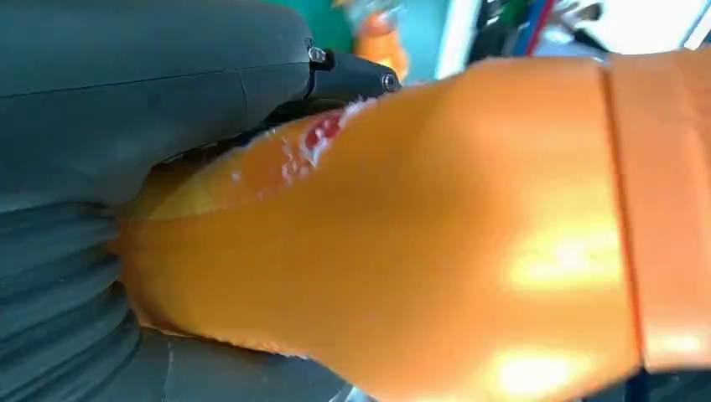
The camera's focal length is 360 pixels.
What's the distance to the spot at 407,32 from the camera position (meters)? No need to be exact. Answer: Approximately 0.54 m.
